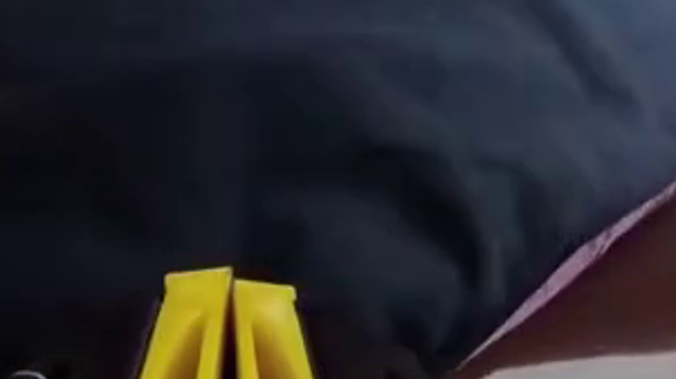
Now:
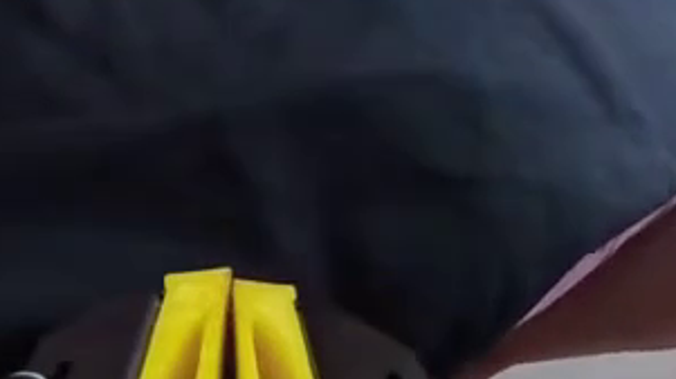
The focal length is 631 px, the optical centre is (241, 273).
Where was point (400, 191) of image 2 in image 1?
[342, 180]
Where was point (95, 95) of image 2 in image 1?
out of view
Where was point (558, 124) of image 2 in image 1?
[536, 99]
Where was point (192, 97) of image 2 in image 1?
[80, 72]
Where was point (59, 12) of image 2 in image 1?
out of view
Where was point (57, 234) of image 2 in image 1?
out of view
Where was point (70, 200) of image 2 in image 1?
out of view
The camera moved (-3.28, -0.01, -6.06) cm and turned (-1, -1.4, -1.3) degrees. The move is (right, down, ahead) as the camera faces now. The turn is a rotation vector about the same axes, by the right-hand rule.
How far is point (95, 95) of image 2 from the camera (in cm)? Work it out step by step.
In image 1: out of view, so can't triangulate
Depth by eye ~ 29.0 cm
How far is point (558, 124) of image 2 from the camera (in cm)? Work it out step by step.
In image 1: (536, 99)
Lens distortion: too large to triangulate
Depth by eye ~ 36.1 cm
